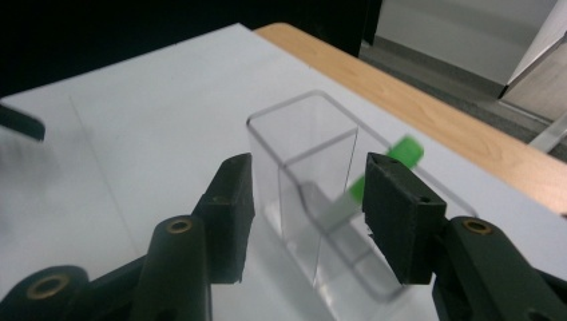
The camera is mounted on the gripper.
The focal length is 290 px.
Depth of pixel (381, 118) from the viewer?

34.5 centimetres

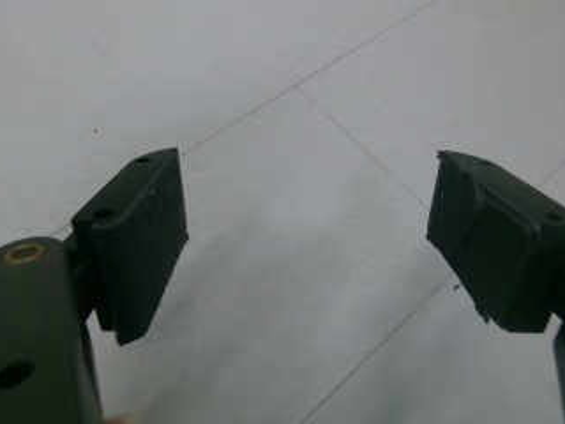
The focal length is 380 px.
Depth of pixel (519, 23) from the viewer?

18.6 centimetres

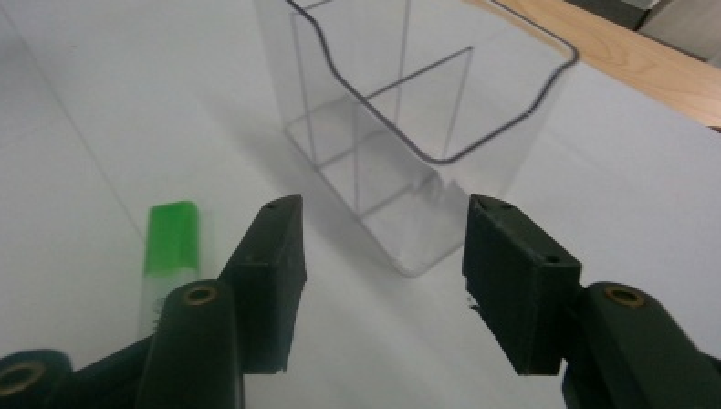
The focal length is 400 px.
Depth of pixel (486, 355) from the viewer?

17.4 centimetres

